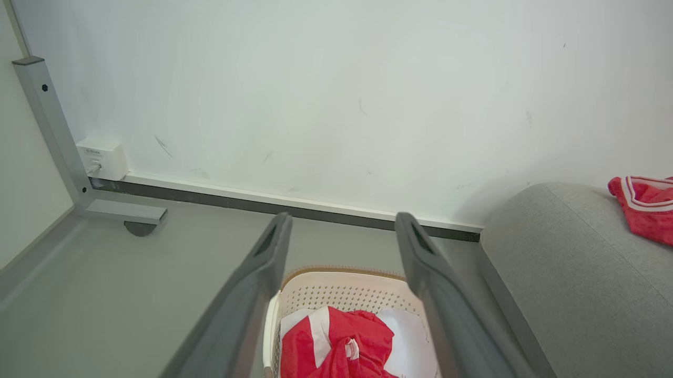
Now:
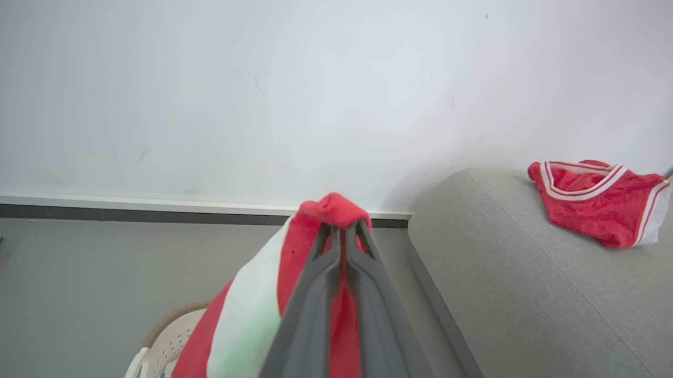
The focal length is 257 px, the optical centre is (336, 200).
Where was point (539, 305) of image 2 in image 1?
[617, 305]
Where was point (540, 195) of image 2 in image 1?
[621, 208]
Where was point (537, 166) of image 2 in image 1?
[618, 181]
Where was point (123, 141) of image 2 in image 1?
[255, 146]
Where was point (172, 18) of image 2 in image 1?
[307, 57]
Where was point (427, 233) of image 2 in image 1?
[501, 242]
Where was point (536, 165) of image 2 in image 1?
[617, 179]
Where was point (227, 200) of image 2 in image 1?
[320, 199]
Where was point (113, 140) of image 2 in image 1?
[248, 145]
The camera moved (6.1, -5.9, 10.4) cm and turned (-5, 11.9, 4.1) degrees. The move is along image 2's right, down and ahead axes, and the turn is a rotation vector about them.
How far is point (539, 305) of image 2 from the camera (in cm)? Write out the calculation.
Same point in image 1: (617, 305)
Lens distortion: too large to triangulate
Depth by eye ≈ 38.5 cm
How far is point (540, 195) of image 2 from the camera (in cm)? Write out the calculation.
Same point in image 1: (621, 208)
Lens distortion: too large to triangulate
Depth by eye ≈ 50.2 cm
